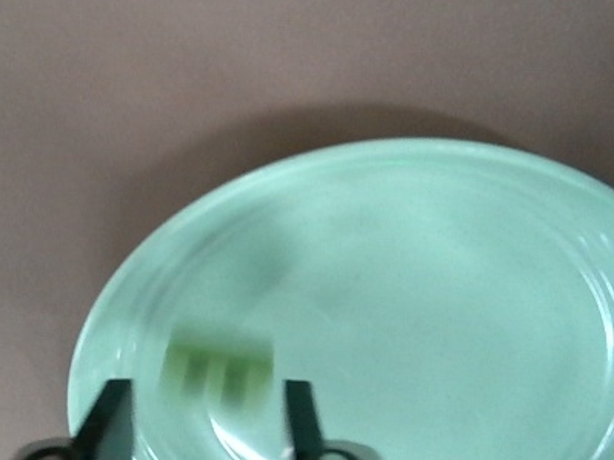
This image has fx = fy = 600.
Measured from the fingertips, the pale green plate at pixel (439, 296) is 8 centimetres away.
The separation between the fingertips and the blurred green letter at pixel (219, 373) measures 3 centimetres.
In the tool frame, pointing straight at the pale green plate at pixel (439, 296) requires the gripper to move up.
